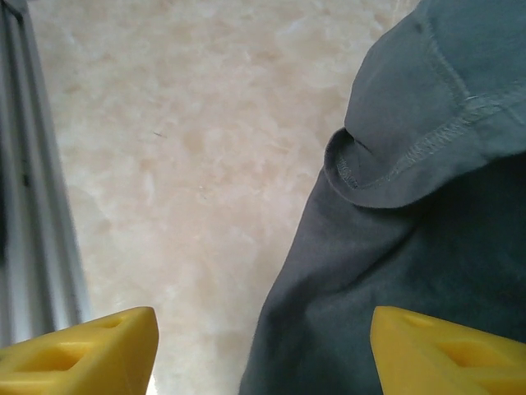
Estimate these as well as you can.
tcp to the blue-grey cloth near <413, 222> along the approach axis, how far 8 centimetres from the fingertips.
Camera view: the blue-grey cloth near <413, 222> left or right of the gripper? Right, that's it.
